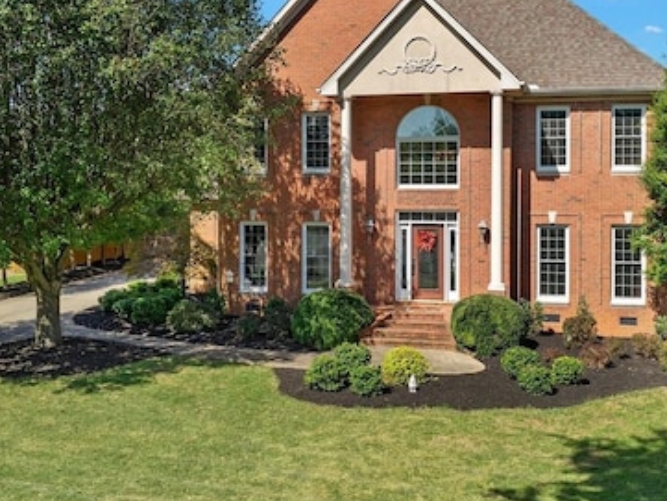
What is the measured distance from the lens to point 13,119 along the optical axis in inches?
673

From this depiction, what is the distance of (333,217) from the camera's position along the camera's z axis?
24.0m

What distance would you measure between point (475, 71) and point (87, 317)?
47.6 ft

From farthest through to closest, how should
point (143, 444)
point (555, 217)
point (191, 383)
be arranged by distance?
point (555, 217), point (191, 383), point (143, 444)

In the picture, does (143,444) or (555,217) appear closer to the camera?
(143,444)

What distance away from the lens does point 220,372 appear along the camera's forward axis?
60.6ft

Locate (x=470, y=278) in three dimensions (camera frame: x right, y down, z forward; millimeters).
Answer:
(3930, 784, 22847)

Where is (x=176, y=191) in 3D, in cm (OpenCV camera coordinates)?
(-390, -149, 2013)

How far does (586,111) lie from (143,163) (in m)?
12.3

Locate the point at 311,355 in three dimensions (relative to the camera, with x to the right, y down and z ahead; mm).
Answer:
(-537, 2616, 20285)

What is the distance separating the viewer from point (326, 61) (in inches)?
936

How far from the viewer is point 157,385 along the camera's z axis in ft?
57.4

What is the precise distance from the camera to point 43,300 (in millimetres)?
20947

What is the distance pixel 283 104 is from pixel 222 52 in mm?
3482

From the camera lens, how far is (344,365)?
16462 mm

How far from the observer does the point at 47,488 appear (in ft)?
37.7

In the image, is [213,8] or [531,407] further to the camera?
[213,8]

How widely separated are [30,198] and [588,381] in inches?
486

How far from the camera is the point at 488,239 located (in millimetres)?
22545

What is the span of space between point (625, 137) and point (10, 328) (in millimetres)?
18973

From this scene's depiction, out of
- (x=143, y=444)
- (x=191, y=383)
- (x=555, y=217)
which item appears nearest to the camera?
(x=143, y=444)

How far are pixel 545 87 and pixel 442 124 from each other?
310 cm

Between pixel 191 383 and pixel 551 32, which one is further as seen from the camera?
pixel 551 32
